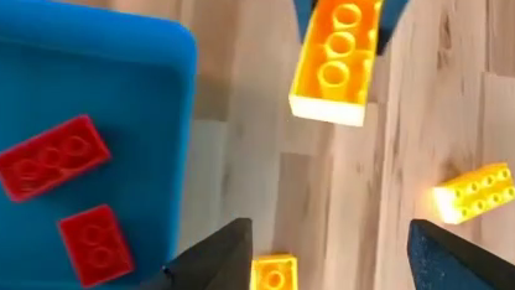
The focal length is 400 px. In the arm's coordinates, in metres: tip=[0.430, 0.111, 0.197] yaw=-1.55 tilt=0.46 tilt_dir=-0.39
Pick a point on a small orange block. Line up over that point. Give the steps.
Small orange block: at (275, 269)
Going straight down, the gripper lands at: (262, 214)
Offset right in the picture ≈ 0.007 m
Offset up in the picture ≈ -0.041 m
Picture right, in the arm's axes = (cos(yaw), sin(yaw)) = (cos(-1.55), sin(-1.55)) = (0.021, -1.000)
Picture up, in the arm's axes = (-sin(yaw), cos(yaw)) = (1.000, 0.021)
Move = offset right × picture right + offset up × picture up = 0.007 × (0.021, -1.000) + (-0.041) × (1.000, 0.021) = (-0.041, -0.008) m
Target = tip + move = (0.430, 0.111) + (-0.041, -0.008) = (0.389, 0.103) m
Length of the move = √((-0.041)² + (-0.008)²) = 0.042 m
Already lined up (within 0.02 m)? 0.042 ≥ 0.02, so no
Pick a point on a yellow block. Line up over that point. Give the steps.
Yellow block: at (329, 87)
Going straight down, the gripper lands at: (262, 214)
Offset right in the picture ≈ 0.014 m
Offset up in the picture ≈ 0.060 m
Picture right, in the arm's axes = (cos(yaw), sin(yaw)) = (cos(-1.55), sin(-1.55)) = (0.021, -1.000)
Picture up, in the arm's axes = (-sin(yaw), cos(yaw)) = (1.000, 0.021)
Move = offset right × picture right + offset up × picture up = 0.014 × (0.021, -1.000) + 0.060 × (1.000, 0.021) = (0.060, -0.013) m
Target = tip + move = (0.430, 0.111) + (0.060, -0.013) = (0.490, 0.098) m
Length of the move = √(0.060² + (-0.013)²) = 0.061 m
Already lined up (within 0.02 m)? 0.061 ≥ 0.02, so no
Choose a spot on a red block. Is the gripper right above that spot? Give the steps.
Red block: at (66, 151)
Going straight down, the gripper lands at: (262, 214)
Offset right in the picture ≈ -0.135 m
Offset up in the picture ≈ 0.044 m
Picture right, in the arm's axes = (cos(yaw), sin(yaw)) = (cos(-1.55), sin(-1.55)) = (0.021, -1.000)
Picture up, in the arm's axes = (-sin(yaw), cos(yaw)) = (1.000, 0.021)
Move = offset right × picture right + offset up × picture up = -0.135 × (0.021, -1.000) + 0.044 × (1.000, 0.021) = (0.041, 0.136) m
Target = tip + move = (0.430, 0.111) + (0.041, 0.136) = (0.471, 0.247) m
Length of the move = √(0.041² + 0.136²) = 0.142 m
Lined up (within 0.02 m)? 0.142 ≥ 0.02, so no
